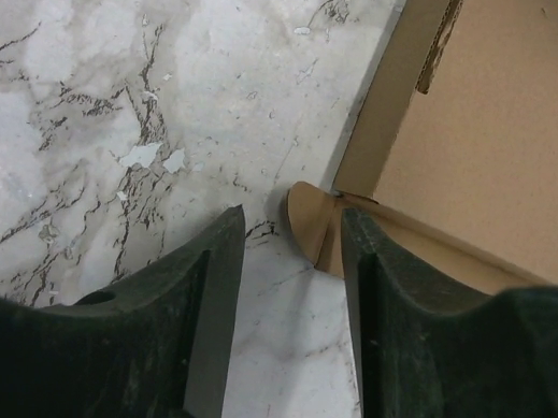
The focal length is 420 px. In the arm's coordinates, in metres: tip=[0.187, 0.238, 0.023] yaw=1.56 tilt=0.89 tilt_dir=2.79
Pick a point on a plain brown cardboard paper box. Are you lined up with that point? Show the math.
Plain brown cardboard paper box: at (520, 159)
Going straight down, the gripper lands at: (285, 210)
Error right in the picture ≈ 0.084 m
Error up in the picture ≈ 0.018 m
Picture right, in the arm's axes = (cos(yaw), sin(yaw)) = (cos(1.56), sin(1.56)) = (0.011, 1.000)
Picture up, in the arm's axes = (-sin(yaw), cos(yaw)) = (-1.000, 0.011)
Move = error right × picture right + error up × picture up = 0.084 × (0.011, 1.000) + 0.018 × (-1.000, 0.011) = (-0.017, 0.084) m
New position = tip + move = (0.187, 0.238) + (-0.017, 0.084) = (0.170, 0.322) m
Length of the move = √((-0.017)² + 0.084²) = 0.086 m
Lined up (within 0.02 m)? 0.086 ≥ 0.02, so no
